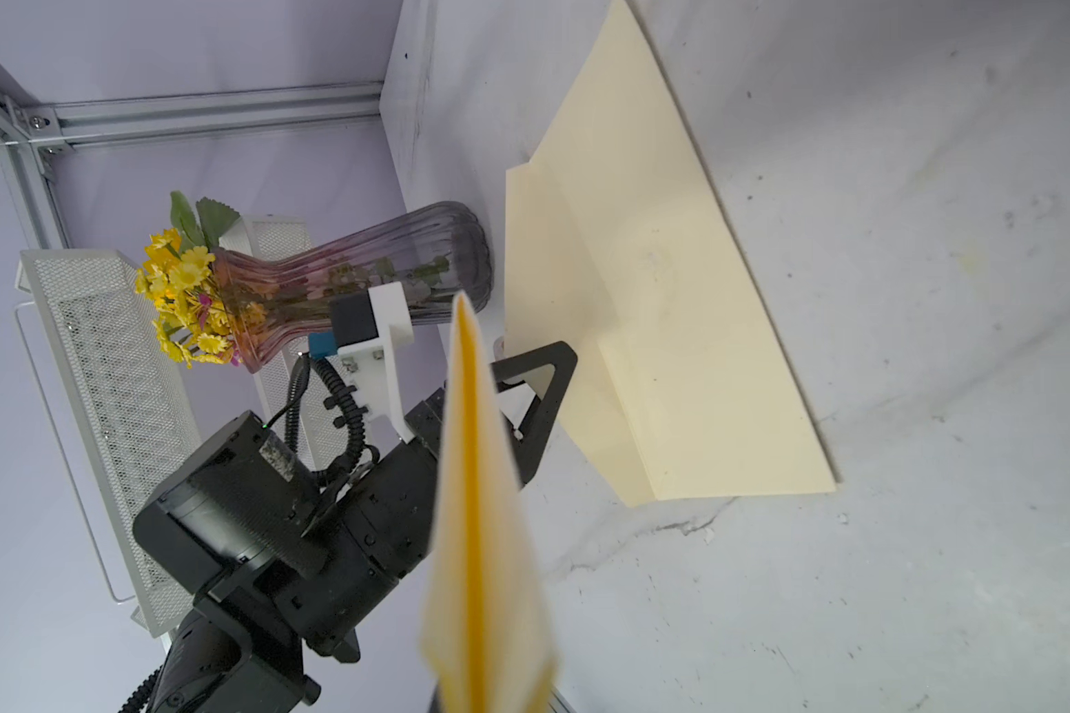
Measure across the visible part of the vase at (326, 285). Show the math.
True size ≈ 21.5 cm
Edges: (226, 312), (486, 244)
Size in the image = sqrt((486 - 226)^2 + (312 - 244)^2) = 269 px
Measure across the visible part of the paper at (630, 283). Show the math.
True size ≈ 13.8 cm
Edges: (506, 338), (732, 239)
Size in the image = sqrt((732 - 506)^2 + (338 - 239)^2) = 247 px
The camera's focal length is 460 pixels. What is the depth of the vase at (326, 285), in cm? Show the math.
Distance from the camera = focal length * true size / size in the image = 460 * 21.5 / 269 = 36.8 cm
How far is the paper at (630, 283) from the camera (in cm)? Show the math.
Distance from the camera = focal length * true size / size in the image = 460 * 13.8 / 247 = 25.7 cm
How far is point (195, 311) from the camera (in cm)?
34.4
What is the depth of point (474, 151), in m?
0.385
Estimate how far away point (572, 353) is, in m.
0.273
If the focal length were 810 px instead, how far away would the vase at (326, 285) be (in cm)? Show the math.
Distance from the camera = focal length * true size / size in the image = 810 * 21.5 / 269 = 64.7 cm
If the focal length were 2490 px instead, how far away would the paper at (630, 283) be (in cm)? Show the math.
Distance from the camera = focal length * true size / size in the image = 2490 * 13.8 / 247 = 139.1 cm
